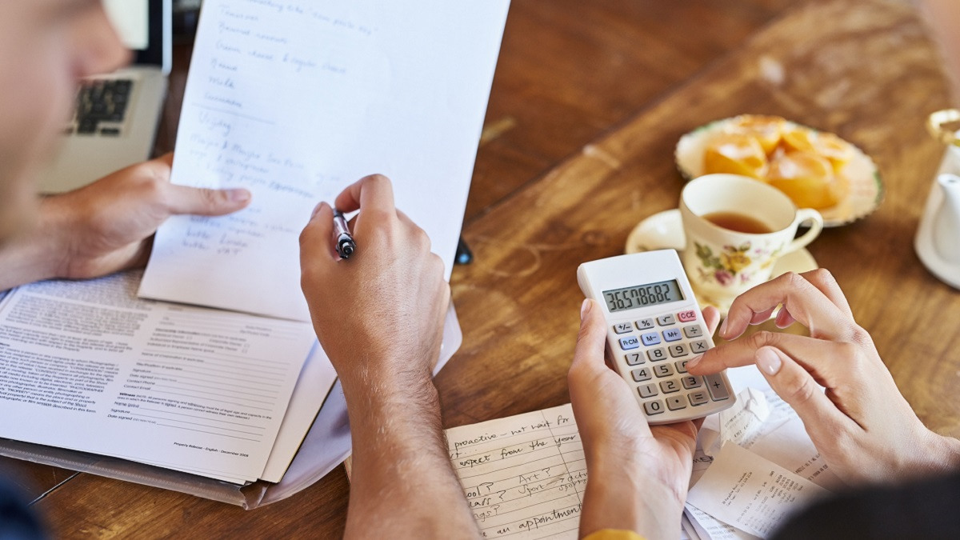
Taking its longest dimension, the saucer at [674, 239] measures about 14.6 centimeters.
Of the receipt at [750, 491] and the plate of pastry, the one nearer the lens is the receipt.
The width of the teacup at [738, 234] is 9.1 centimeters.
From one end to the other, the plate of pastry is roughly 17.1 centimeters.
